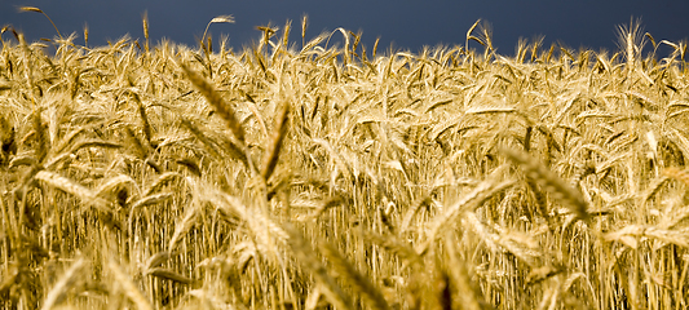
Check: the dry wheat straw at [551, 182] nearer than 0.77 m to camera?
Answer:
yes
